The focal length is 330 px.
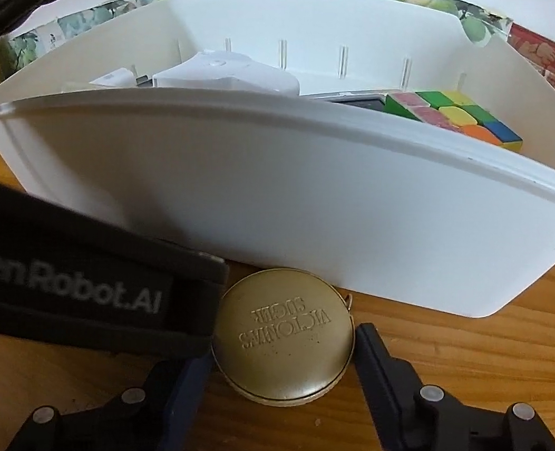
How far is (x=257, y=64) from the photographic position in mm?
186

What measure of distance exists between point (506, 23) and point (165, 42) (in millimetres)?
323

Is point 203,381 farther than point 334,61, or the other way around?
point 334,61

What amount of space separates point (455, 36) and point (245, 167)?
0.253 m

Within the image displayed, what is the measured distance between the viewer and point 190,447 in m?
0.095

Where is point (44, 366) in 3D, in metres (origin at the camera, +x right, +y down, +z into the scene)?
(-0.109, 0.063, 0.112)

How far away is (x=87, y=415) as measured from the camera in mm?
65

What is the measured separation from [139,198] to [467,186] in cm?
12.1

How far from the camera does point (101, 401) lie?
0.104m

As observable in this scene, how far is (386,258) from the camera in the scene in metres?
0.109

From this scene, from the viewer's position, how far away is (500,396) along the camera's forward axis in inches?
3.91

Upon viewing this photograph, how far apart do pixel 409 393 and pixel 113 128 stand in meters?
0.123

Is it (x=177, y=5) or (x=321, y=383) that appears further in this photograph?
(x=177, y=5)

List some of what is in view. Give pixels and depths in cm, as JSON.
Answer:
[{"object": "round gold tin", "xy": [282, 337], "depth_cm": 10.7}, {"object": "bin", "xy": [279, 201], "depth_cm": 10.4}]

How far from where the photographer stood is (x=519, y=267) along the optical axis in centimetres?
8.8

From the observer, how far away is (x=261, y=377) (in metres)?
0.099

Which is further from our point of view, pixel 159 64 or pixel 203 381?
pixel 159 64

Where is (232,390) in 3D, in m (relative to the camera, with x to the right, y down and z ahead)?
(-0.017, 0.062, 0.111)
